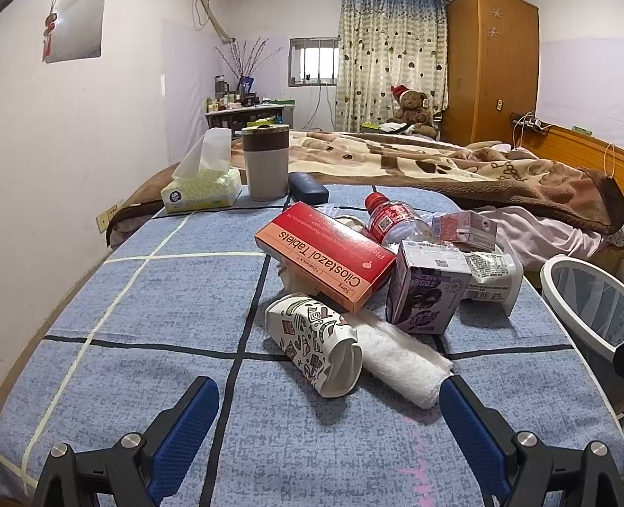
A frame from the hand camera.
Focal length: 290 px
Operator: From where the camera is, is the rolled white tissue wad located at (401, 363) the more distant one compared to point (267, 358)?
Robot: no
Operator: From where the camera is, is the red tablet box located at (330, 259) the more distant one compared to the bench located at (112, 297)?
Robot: no
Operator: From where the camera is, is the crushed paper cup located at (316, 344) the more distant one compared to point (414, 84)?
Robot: no
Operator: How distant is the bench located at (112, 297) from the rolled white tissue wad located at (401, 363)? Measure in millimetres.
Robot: 313 millimetres
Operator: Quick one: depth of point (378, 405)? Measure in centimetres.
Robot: 17.0 centimetres
